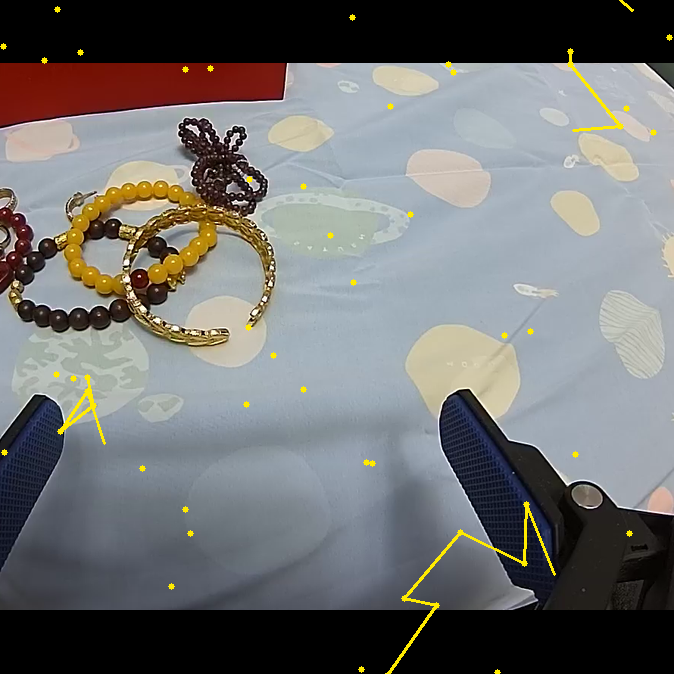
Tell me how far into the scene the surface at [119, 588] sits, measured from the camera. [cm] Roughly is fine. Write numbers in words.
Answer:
eleven centimetres
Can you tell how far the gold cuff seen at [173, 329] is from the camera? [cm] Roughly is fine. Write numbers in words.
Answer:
fifteen centimetres
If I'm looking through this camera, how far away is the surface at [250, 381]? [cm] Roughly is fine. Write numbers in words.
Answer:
sixteen centimetres
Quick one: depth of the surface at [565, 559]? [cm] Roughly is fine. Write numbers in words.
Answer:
seven centimetres
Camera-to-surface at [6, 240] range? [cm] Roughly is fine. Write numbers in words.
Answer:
seventeen centimetres
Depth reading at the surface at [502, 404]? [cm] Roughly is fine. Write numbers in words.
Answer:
seventeen centimetres
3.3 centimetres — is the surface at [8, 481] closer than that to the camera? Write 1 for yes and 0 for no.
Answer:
0
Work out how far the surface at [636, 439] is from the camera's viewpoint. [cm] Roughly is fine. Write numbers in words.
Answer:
seventeen centimetres
